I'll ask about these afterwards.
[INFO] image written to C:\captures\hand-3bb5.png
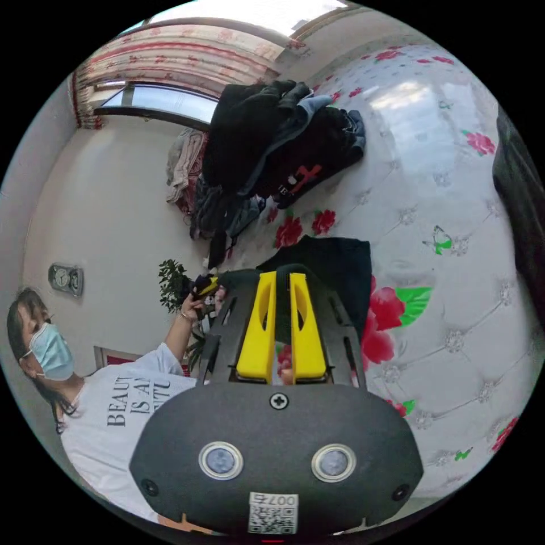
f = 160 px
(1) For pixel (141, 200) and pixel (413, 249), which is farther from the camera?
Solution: pixel (141, 200)
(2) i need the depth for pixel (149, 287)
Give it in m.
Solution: around 1.408 m
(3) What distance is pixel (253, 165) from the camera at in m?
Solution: around 0.435 m
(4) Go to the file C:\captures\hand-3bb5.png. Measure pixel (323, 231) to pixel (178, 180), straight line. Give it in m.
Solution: around 1.378 m
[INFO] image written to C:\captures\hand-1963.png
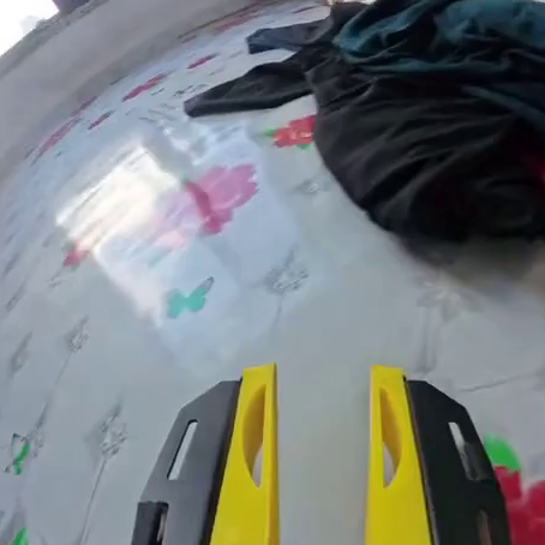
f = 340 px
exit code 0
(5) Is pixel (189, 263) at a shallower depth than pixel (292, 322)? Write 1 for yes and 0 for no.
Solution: 0
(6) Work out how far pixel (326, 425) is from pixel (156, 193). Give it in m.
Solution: around 0.407 m
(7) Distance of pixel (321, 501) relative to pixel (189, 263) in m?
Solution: around 0.264 m
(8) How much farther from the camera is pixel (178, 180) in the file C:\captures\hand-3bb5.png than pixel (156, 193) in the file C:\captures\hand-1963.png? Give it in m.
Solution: 0.623 m
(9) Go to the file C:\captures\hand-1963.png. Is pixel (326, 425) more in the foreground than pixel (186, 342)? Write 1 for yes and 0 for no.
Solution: 1
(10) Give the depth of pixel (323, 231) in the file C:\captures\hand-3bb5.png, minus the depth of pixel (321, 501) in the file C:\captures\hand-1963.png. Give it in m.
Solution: 0.299 m
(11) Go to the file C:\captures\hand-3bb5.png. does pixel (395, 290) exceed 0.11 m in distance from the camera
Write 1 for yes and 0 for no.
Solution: 1
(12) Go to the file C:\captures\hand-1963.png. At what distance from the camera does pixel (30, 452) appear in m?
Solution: around 0.282 m
